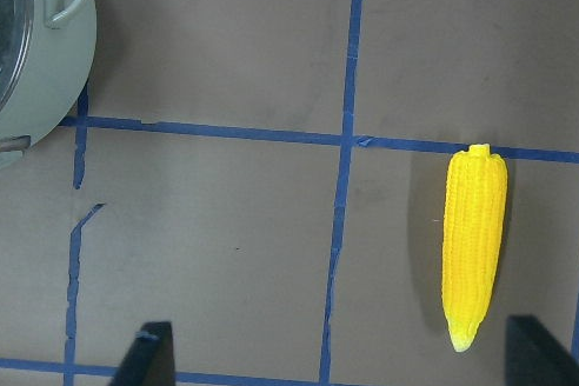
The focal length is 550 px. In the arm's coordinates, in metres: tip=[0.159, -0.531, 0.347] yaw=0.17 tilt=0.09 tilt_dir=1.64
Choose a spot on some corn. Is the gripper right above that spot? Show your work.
Corn: pixel (477, 173)
Where the gripper would land: (308, 193)
Gap right in the picture ≈ 0.140 m
Gap up in the picture ≈ 0.020 m
Picture right, in the arm's axes = (cos(yaw), sin(yaw)) = (cos(0.17), sin(0.17)) = (0.986, 0.169)
Picture up, in the arm's axes = (-sin(yaw), cos(yaw)) = (-0.169, 0.986)
Move = gap right · picture right + gap up · picture up = 0.140 · (0.986, 0.169) + 0.020 · (-0.169, 0.986) = (0.135, 0.043) m
New position = tip + move = (0.159, -0.531) + (0.135, 0.043) = (0.294, -0.488) m
Length of the move = √(0.135² + 0.043²) = 0.142 m
Lined up (within 0.02 m)? 0.142 ≥ 0.02, so no
